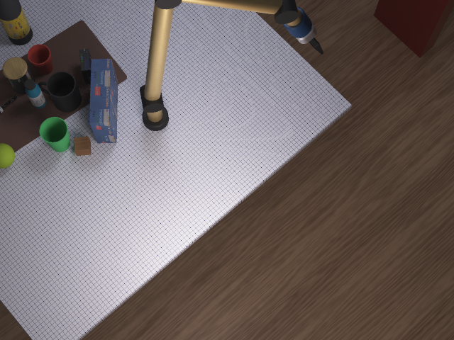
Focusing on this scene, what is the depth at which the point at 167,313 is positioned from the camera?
305.0cm

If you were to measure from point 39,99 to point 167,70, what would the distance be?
400mm

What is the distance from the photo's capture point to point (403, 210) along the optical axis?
10.490 ft

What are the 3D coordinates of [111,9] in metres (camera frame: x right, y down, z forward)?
(-0.369, -0.515, 2.543)

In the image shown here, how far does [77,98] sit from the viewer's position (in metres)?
2.386

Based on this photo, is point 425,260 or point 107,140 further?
point 425,260

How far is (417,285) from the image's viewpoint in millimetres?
3094

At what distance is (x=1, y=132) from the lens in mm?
2394

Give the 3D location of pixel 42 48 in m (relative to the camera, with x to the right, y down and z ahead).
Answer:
(-0.561, -0.370, 2.409)

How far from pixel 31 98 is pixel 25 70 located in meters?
0.085

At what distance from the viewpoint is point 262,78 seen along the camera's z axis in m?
2.463

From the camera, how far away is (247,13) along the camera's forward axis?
254.1cm

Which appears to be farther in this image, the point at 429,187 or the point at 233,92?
the point at 429,187

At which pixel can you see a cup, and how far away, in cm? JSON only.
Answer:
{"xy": [40, 59], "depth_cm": 245.5}

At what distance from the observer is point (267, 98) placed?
2440 mm

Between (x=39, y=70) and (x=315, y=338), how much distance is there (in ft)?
4.733

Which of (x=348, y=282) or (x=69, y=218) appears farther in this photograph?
(x=348, y=282)

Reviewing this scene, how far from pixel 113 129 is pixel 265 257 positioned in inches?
41.74

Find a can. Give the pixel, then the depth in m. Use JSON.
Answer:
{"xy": [17, 74], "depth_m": 2.338}
